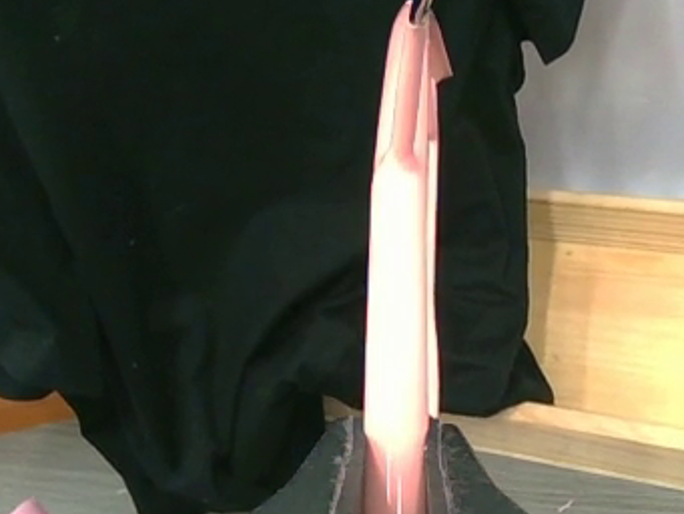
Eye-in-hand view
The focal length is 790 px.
**Question:** How much distance separates the camera from the point at (291, 147)? I need it in inches. Answer in JSON.
**Answer:** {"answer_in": 19.3}

**Question:** I want to know how far the point at (558, 169) is from the camera. I need it in inches. Answer in JSON.
**Answer:** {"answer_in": 29.4}

**Question:** Tell me how far into the scene the point at (546, 498) sits, measured from the camera. I need it in inches. Answer in JSON.
**Answer:** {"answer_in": 21.0}

**Question:** Depth estimate for the point at (291, 107), please. I need it in inches. Answer in JSON.
**Answer:** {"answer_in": 18.9}

**Question:** Is the point at (594, 310) farther from the camera than the point at (175, 482), or is it the other way around? Answer in JSON.
**Answer:** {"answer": "point at (594, 310)"}

